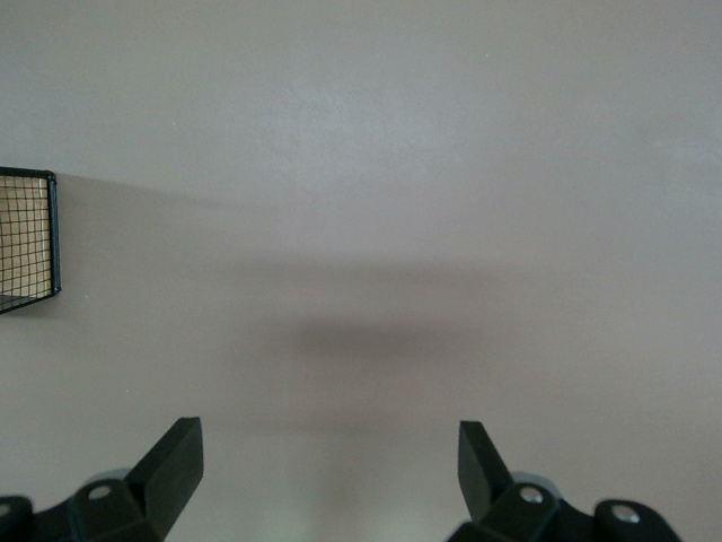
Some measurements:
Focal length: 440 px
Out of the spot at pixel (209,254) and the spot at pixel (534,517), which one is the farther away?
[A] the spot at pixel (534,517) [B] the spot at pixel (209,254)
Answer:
[B] the spot at pixel (209,254)
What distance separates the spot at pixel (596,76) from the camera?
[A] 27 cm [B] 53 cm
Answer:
[B] 53 cm
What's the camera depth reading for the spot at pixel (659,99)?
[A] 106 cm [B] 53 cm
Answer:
[B] 53 cm
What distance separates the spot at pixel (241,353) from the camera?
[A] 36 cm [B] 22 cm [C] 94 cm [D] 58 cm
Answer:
[D] 58 cm
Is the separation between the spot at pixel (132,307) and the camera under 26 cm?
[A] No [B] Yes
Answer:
[A] No
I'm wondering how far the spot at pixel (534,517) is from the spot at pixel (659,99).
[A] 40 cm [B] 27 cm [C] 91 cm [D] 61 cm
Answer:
[D] 61 cm
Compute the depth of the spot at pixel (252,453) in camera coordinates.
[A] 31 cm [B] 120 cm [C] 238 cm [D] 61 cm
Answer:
[D] 61 cm
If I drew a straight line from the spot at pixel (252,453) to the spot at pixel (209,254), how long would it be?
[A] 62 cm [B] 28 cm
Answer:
[B] 28 cm
